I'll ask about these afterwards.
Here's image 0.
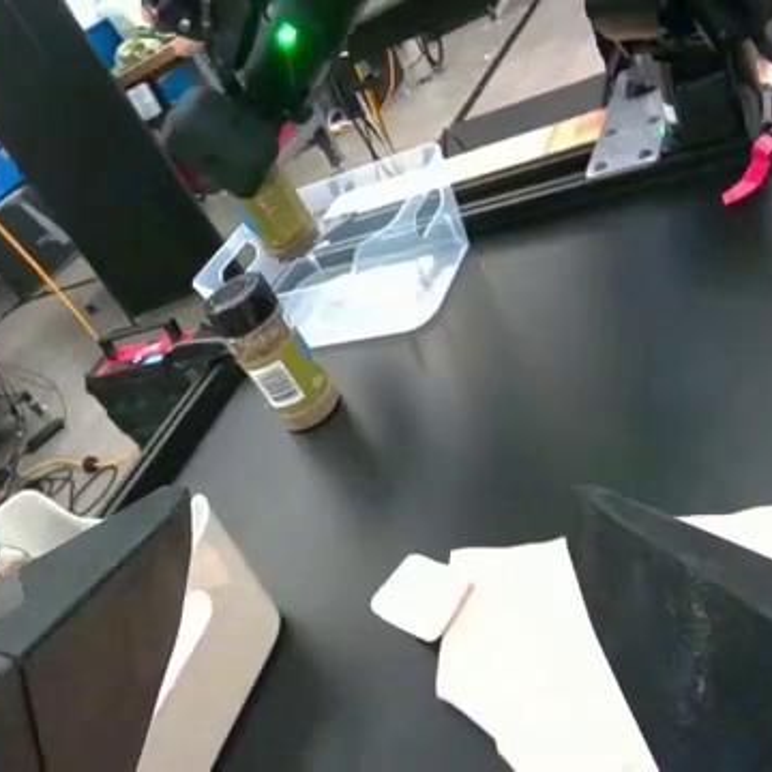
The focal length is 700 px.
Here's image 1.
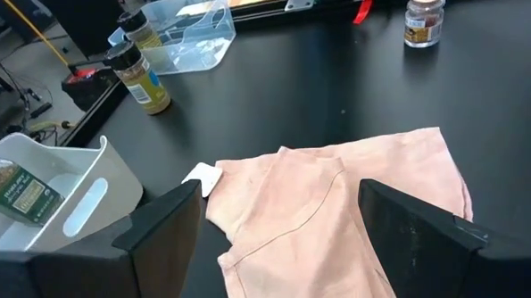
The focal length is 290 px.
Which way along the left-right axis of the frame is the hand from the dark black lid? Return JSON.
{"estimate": "right"}
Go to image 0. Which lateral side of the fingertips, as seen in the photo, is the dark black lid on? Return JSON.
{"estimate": "left"}
